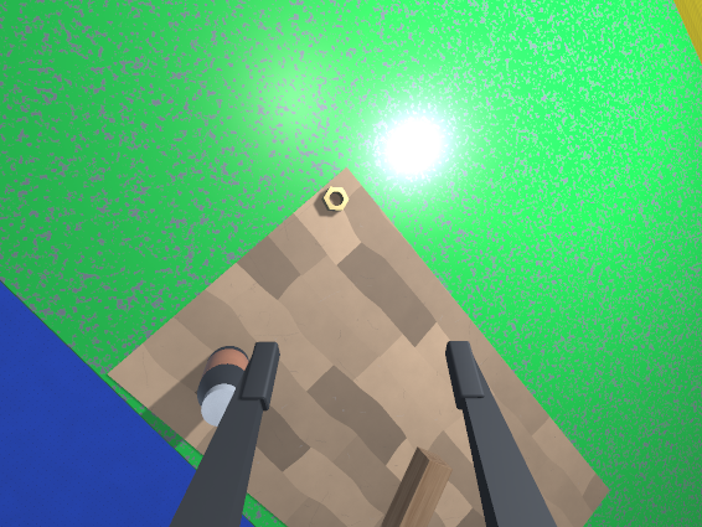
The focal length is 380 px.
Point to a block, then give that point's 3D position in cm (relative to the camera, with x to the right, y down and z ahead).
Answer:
[416, 499], at (7.8, 28.2, 44.7)

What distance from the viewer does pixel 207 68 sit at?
1.357 ft

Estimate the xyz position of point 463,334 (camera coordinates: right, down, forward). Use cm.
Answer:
(15.0, 9.4, 49.9)

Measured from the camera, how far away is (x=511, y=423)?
0.522m

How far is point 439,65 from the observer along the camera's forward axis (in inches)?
19.03

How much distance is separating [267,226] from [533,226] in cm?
36.3

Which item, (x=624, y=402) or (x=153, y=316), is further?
(x=624, y=402)

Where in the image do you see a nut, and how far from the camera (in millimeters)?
[340,194], 442 millimeters

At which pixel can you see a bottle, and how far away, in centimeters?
(220, 382), 32.3 centimeters

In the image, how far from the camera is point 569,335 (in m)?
0.548

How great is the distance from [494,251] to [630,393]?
34.3cm

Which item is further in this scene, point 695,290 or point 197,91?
point 695,290

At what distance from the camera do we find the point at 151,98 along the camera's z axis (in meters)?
0.401

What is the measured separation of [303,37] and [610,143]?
1.530 ft

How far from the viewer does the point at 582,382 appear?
0.556 meters

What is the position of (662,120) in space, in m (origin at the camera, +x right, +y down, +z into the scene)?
(0.495, -0.225, 0.587)

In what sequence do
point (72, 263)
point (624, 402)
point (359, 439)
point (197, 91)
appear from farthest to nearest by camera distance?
point (624, 402) > point (359, 439) > point (197, 91) > point (72, 263)

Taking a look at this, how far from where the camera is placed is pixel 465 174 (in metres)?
0.497

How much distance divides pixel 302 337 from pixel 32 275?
265mm

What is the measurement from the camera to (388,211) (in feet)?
1.541
